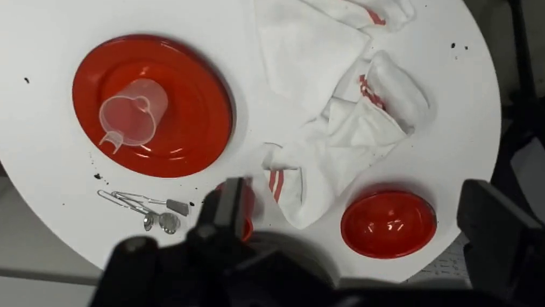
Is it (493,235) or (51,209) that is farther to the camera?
(51,209)

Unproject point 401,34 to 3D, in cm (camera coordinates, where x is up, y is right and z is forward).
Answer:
(16.6, 18.0, 55.0)

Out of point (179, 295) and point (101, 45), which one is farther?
point (101, 45)

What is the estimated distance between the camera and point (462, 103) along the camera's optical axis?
1.951 feet

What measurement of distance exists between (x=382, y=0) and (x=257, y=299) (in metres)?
0.518

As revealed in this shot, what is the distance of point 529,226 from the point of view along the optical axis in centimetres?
12.7

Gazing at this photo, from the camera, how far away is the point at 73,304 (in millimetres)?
1325

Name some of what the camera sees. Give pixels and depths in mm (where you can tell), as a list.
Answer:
- red plate [195, 120]: 657 mm
- red bowl [388, 225]: 725 mm
- clear measuring cup [137, 110]

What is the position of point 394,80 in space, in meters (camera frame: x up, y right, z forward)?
(0.106, 0.176, 0.570)

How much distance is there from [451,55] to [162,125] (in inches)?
18.16

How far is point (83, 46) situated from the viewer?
2.044 ft

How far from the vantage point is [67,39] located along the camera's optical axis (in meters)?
0.620

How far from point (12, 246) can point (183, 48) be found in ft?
4.575

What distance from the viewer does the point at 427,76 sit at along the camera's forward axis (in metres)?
0.578

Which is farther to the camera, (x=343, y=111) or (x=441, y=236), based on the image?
(x=441, y=236)

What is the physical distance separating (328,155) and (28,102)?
0.534m

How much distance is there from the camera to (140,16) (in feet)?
1.916

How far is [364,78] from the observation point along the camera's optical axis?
0.568 meters
